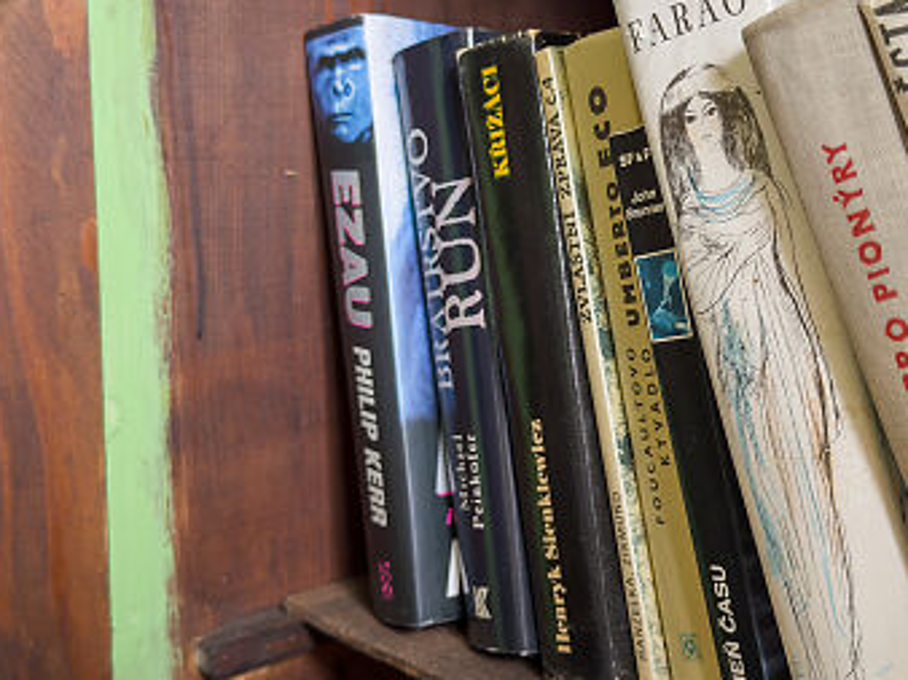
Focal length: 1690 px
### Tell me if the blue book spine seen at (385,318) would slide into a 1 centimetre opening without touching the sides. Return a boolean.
false

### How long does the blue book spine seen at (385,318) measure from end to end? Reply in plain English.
It's about 18.9 centimetres long.

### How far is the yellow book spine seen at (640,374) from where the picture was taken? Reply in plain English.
About 46.4 centimetres from the camera.

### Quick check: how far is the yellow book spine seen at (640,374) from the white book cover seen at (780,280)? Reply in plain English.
I get 6.9 centimetres.

